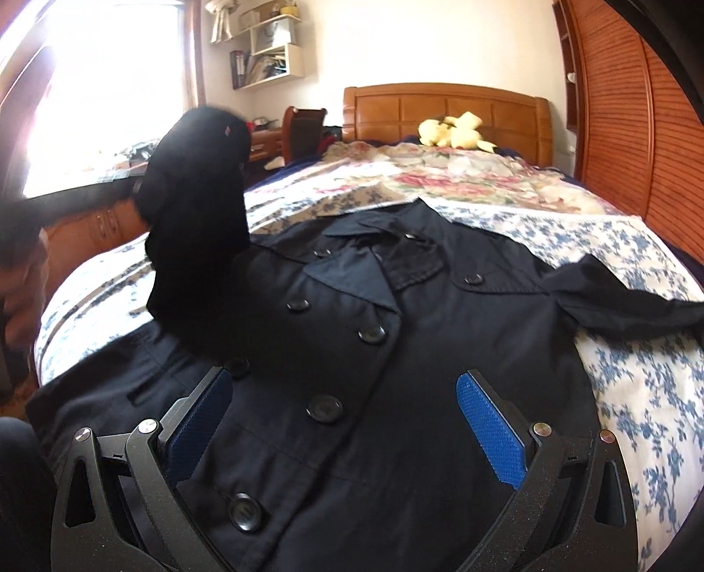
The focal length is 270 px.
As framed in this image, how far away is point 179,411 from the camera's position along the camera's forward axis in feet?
0.234

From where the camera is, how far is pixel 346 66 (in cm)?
149.0

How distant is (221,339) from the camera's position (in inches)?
9.76

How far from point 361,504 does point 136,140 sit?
200.7cm

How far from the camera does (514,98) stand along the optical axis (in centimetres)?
116.3

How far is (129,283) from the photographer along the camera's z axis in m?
0.396

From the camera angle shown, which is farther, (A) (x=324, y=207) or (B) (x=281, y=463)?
(A) (x=324, y=207)

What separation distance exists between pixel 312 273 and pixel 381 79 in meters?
1.881

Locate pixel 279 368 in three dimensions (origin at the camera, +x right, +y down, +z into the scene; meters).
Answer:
(-0.055, 0.064, 0.216)

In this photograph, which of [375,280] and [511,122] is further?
[511,122]

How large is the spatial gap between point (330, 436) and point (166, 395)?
0.140 m

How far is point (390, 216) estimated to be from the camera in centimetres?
47.6

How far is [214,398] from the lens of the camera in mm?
88

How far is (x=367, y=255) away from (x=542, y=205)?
0.622 m

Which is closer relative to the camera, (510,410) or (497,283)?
(510,410)

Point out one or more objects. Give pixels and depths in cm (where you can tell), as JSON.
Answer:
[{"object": "bed", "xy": [616, 246]}, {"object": "big dark navy coat", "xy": [396, 352], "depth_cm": 22.8}]

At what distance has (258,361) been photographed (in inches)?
8.84

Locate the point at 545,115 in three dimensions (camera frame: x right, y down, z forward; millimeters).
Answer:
(1314, -1158, 1114)
